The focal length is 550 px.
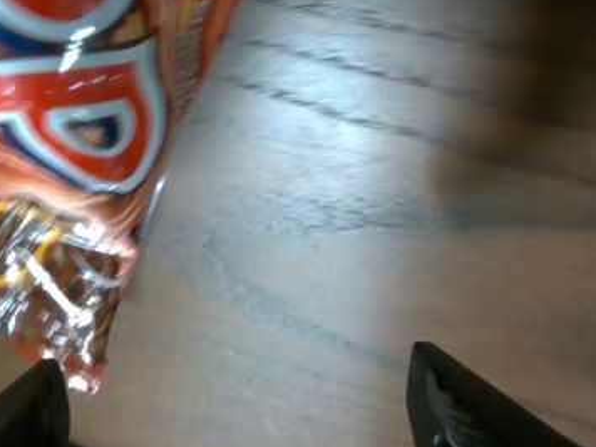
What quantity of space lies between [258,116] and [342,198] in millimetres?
25

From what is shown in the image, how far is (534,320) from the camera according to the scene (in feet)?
0.44

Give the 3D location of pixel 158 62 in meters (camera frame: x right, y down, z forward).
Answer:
(-0.020, -0.023, 0.074)

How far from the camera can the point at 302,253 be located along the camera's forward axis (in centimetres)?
12.8

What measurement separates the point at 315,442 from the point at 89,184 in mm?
145

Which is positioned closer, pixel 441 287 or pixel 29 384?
pixel 29 384

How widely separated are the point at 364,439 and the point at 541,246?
0.335 feet

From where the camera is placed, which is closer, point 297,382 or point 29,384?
point 29,384

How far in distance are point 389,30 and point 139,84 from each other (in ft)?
0.13

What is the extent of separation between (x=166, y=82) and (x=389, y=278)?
74 millimetres

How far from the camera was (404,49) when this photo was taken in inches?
3.53

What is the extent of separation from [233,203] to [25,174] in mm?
47

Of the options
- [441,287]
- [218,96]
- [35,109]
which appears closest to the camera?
[35,109]

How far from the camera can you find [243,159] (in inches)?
4.34

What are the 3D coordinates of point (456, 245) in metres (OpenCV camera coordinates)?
(0.033, 0.004, 0.120)

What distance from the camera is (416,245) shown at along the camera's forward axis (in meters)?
0.12

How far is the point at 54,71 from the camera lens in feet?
0.22

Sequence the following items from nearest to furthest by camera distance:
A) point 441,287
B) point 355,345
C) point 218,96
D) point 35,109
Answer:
point 35,109 < point 218,96 < point 441,287 < point 355,345

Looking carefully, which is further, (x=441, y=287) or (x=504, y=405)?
(x=441, y=287)

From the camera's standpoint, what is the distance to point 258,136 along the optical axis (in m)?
0.10

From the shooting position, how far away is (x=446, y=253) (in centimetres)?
12.2

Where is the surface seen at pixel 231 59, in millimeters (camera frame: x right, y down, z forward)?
(-12, -29, 94)

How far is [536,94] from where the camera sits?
0.09m
